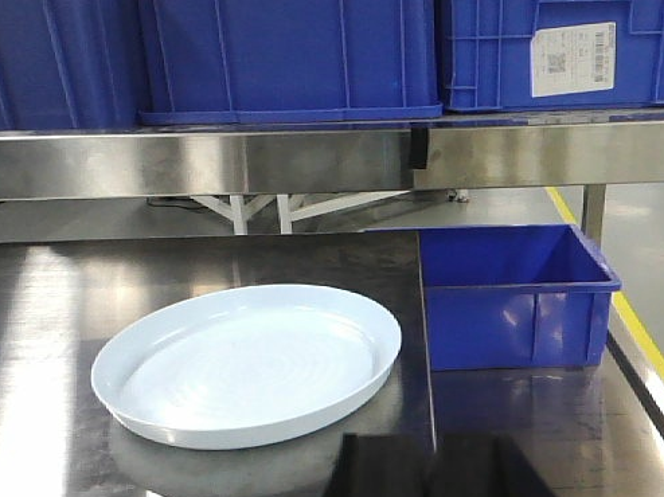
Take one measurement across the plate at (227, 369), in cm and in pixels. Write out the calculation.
Real size: about 17.6 cm
Edge pixels: (93, 389), (399, 345)
Size in the image = sqrt((399 - 93)^2 + (389 - 345)^2) = 309 px
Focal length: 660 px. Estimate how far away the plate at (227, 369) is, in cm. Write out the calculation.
Distance = focal length * real size / size in the image = 660 * 17.6 / 309 = 37.6 cm
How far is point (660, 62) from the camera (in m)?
0.74
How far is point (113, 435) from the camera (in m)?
0.35
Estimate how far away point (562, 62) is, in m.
0.73
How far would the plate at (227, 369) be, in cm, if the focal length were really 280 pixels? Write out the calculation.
Distance = focal length * real size / size in the image = 280 * 17.6 / 309 = 15.9 cm
